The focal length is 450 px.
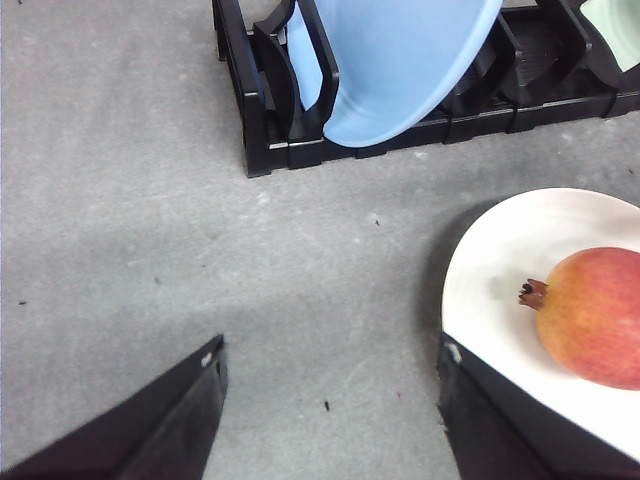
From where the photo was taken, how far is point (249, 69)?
0.25m

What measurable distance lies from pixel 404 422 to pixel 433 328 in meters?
0.06

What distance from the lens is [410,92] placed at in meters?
0.26

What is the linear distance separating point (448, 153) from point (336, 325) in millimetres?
164

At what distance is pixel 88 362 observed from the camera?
0.25 meters

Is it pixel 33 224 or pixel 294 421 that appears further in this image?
pixel 33 224

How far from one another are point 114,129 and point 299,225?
0.14 meters

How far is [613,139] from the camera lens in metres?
0.38

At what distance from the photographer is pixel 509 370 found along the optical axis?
279mm

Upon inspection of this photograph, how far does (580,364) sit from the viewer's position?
244mm

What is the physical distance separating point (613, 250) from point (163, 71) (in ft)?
1.07

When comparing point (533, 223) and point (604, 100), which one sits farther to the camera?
point (604, 100)

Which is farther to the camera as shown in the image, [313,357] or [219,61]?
[219,61]

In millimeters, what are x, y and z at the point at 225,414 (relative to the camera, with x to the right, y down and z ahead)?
(-59, 96, 251)

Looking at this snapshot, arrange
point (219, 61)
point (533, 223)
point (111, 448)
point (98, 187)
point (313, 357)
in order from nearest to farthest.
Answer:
point (111, 448) < point (313, 357) < point (98, 187) < point (533, 223) < point (219, 61)

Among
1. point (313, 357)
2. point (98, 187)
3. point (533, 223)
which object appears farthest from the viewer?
point (533, 223)

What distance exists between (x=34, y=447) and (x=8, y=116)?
0.708ft

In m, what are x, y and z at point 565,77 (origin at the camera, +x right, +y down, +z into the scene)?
(0.165, -0.115, 0.324)

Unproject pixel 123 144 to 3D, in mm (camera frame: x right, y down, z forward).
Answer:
(-143, -65, 312)

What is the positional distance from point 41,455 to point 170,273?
0.702 ft

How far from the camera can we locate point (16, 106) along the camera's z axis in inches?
12.31

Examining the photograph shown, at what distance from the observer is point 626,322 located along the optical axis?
0.741 ft

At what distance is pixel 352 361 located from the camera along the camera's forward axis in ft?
0.90
